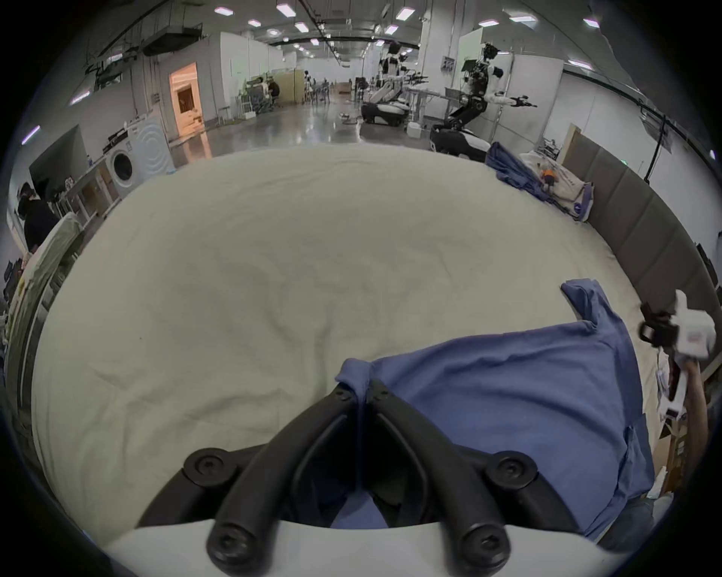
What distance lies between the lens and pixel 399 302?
0.783ft

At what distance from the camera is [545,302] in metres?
0.255

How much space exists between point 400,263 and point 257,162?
53.9 cm

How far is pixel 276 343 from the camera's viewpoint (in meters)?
0.198

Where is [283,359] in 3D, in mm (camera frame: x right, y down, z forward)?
(-74, 67, 189)

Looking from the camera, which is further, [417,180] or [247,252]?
[417,180]

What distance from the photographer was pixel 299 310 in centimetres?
22.3

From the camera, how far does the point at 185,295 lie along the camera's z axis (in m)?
0.221

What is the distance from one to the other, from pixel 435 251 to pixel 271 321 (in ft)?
0.777

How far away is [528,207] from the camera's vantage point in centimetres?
46.7

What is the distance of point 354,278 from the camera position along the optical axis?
25.6 centimetres

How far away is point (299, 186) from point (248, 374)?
0.367 m

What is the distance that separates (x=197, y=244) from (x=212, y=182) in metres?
0.293

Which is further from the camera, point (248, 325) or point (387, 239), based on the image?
point (387, 239)

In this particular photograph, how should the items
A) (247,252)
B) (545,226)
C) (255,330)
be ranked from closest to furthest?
(255,330) → (247,252) → (545,226)

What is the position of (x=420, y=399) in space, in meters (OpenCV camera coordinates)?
(0.047, 0.087, 0.151)

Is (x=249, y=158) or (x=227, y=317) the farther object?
(x=249, y=158)

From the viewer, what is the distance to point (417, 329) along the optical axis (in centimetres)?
21.9

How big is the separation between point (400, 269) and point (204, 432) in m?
0.286

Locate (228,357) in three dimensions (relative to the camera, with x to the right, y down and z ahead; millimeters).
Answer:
(-135, 69, 183)

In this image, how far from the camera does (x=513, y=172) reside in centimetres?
57.6

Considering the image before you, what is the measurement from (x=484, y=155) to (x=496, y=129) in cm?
111.2

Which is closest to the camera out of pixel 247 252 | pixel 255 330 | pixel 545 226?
pixel 255 330
